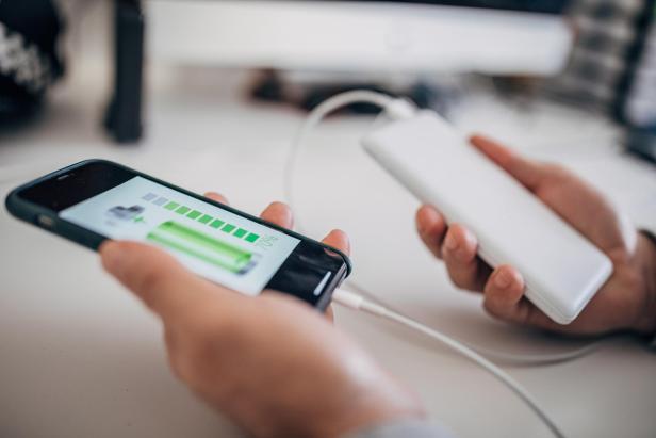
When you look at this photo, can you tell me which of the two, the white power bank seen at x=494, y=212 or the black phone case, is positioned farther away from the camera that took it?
the white power bank
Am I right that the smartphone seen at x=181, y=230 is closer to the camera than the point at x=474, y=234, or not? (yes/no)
yes
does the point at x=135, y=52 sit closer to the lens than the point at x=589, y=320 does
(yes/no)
no
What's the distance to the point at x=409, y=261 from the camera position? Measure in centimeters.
34.0 cm
